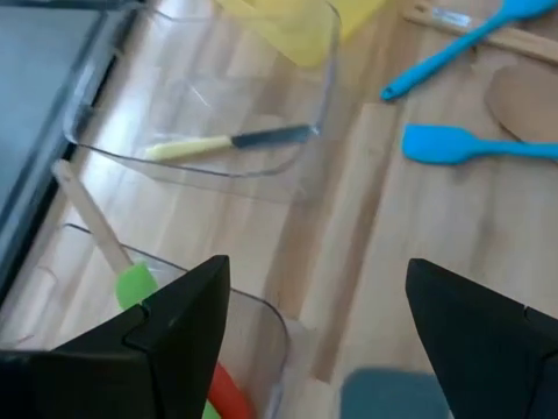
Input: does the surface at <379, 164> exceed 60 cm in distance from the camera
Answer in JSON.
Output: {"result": false}
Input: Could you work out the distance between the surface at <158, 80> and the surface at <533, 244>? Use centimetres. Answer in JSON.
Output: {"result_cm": 46.4}
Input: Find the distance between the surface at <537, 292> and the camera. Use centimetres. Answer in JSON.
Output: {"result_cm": 29.9}
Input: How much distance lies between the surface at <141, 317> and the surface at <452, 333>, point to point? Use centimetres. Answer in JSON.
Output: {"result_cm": 6.5}
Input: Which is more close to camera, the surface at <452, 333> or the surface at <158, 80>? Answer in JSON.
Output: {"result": "surface at <452, 333>"}
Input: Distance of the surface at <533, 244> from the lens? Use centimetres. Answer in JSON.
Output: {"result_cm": 31.1}
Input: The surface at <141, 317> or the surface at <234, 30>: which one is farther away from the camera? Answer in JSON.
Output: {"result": "surface at <234, 30>"}
